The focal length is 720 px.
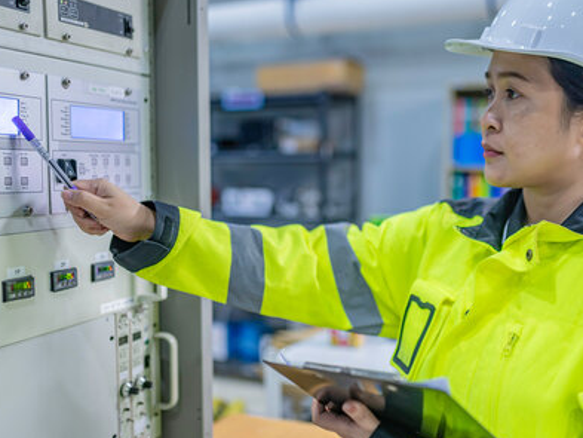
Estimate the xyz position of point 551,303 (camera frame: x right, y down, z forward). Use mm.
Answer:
(386, 126, 1086)

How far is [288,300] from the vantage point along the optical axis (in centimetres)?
135

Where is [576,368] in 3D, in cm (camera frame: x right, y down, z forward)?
(40, 21, 102)

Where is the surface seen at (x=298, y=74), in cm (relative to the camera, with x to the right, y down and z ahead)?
(5, -92, 462)

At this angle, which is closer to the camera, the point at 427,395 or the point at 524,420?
the point at 427,395

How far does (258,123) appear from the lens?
16.5 ft

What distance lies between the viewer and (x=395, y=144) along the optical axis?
5.12 metres

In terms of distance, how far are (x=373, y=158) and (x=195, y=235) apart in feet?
13.2

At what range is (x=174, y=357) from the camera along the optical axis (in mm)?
1465

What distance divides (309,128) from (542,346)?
4016 mm

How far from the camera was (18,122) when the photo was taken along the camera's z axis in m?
1.09

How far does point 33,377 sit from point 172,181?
500 mm

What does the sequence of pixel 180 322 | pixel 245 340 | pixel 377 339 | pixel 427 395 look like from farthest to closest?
1. pixel 245 340
2. pixel 377 339
3. pixel 180 322
4. pixel 427 395

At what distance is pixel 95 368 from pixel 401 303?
595mm

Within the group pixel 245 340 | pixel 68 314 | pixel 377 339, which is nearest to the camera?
pixel 68 314

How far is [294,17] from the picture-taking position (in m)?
4.05

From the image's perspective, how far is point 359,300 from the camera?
54.6 inches

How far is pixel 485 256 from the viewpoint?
1213 mm

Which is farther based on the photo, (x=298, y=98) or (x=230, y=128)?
(x=230, y=128)

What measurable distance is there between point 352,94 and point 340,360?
2.53m

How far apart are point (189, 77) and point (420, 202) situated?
12.5ft

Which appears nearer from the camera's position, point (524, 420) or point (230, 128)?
point (524, 420)

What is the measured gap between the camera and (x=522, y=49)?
3.69ft
